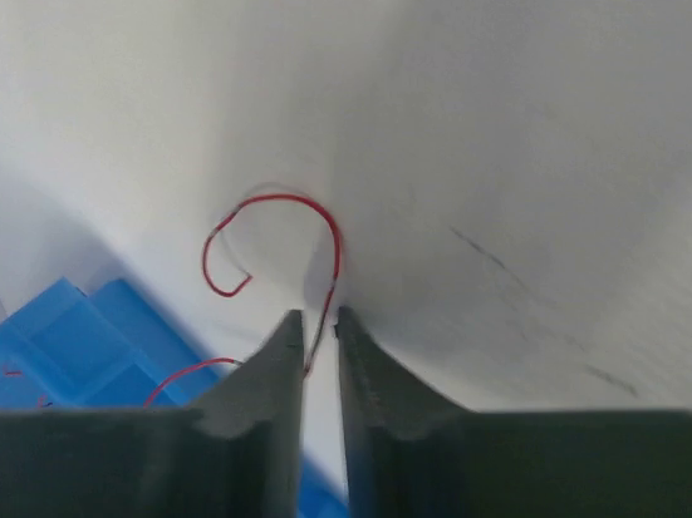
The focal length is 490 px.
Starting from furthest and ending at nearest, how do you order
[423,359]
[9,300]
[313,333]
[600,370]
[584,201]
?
1. [9,300]
2. [313,333]
3. [423,359]
4. [600,370]
5. [584,201]

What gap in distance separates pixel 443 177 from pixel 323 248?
4.5 cm

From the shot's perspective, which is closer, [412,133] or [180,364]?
[412,133]

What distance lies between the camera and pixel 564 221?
0.312 feet

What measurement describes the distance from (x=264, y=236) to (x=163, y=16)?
0.063m

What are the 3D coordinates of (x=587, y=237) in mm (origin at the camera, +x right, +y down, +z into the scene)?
(46, -4, 95)

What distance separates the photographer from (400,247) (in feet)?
0.398

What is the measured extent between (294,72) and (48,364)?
141mm

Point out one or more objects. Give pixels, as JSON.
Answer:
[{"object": "short red cable", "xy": [286, 197]}]

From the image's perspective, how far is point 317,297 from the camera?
152mm

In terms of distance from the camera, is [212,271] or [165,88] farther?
[212,271]

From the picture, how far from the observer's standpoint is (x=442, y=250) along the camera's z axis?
11.5 cm

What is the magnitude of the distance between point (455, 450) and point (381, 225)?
0.090 m

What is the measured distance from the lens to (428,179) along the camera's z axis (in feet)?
0.344

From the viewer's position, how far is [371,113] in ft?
0.335

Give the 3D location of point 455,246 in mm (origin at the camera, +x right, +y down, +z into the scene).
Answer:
(25, -3, 112)

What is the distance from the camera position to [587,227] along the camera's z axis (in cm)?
9.3

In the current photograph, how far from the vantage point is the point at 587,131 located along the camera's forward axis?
83 mm
